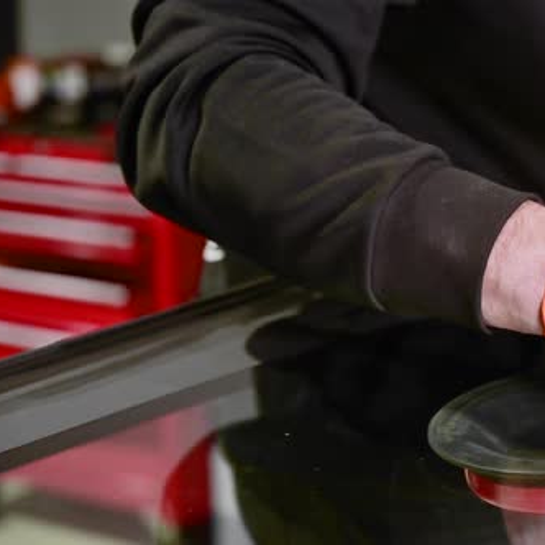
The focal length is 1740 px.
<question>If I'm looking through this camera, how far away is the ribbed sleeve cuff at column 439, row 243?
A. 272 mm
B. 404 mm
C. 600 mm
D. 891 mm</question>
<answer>D.</answer>
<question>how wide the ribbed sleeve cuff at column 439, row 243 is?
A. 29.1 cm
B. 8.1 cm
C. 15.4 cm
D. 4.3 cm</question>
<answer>B.</answer>
